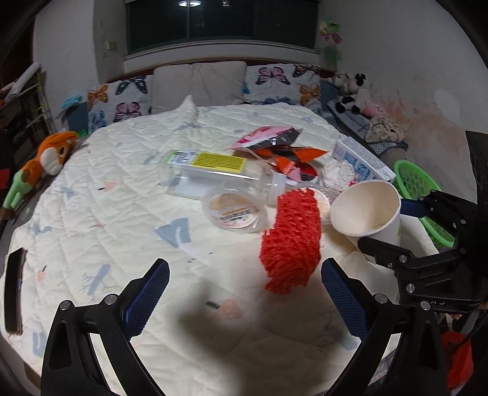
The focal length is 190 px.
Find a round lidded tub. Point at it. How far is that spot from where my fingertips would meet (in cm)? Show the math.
Where the fingertips would meet: pixel (243, 256), depth: about 13.1 cm
Round lidded tub: pixel (235, 210), depth: about 19.4 cm
Ahead = object depth - fingertip depth = 19.4 - 13.1 = 6.3 cm
Right of the fingertips: about -0.8 cm
Down from the fingertips: about -3.1 cm
Straight-line distance = sqrt(ahead^2 + right^2 + down^2) = sqrt(6.3^2 + (-0.8)^2 + (-3.1)^2) = 7.1 cm
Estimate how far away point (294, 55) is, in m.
1.445
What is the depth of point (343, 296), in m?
0.076
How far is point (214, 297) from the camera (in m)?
0.164
